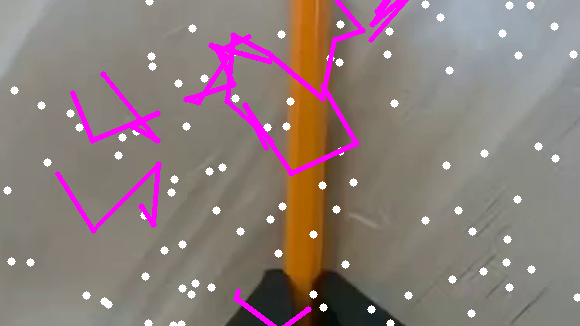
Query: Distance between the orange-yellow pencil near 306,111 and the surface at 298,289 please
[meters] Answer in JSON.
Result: {"value_m": 0.035}
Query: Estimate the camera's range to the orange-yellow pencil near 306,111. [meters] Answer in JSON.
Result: {"value_m": 0.101}
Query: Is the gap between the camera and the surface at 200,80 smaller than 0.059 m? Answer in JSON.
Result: {"value": false}
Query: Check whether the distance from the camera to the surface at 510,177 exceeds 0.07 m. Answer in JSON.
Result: {"value": true}
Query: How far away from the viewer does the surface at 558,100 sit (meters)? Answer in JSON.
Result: {"value_m": 0.102}
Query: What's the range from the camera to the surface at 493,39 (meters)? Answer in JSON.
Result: {"value_m": 0.101}
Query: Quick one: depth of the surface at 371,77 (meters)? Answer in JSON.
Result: {"value_m": 0.103}
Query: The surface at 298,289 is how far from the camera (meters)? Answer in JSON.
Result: {"value_m": 0.099}
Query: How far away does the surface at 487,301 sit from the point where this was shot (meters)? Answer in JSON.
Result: {"value_m": 0.108}
